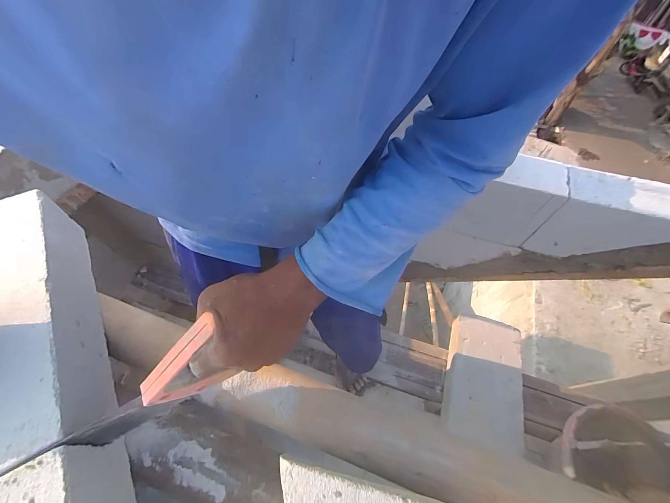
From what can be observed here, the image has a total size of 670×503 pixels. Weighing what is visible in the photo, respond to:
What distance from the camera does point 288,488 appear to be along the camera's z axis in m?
0.24

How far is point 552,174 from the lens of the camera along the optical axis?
0.63 m

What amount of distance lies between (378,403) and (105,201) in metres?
1.38

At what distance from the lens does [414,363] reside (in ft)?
3.36

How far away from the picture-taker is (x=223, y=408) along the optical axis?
37.6cm

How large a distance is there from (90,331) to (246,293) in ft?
0.91

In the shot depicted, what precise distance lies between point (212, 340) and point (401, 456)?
253 mm

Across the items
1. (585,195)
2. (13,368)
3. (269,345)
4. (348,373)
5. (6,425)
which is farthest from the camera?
(348,373)

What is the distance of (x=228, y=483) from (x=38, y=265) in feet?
1.11

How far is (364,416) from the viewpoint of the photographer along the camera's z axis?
1.171 feet

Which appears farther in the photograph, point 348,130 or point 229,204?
point 229,204

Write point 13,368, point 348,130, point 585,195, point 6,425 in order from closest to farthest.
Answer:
point 348,130 → point 6,425 → point 13,368 → point 585,195

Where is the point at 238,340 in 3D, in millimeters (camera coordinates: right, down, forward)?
(-77, 71, 233)

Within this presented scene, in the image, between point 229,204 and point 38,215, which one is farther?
point 38,215

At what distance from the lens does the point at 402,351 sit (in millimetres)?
1043

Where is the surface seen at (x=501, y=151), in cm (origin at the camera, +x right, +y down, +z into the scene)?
(11.8, -7.1, 20.8)

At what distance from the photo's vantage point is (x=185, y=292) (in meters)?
1.17

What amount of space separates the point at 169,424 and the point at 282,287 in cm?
26.5

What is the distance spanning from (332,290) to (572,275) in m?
0.76

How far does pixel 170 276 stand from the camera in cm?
120.5

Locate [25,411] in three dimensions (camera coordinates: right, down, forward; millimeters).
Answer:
(-286, 147, 270)

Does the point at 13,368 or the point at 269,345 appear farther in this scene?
the point at 13,368

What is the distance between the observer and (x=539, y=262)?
73.5cm
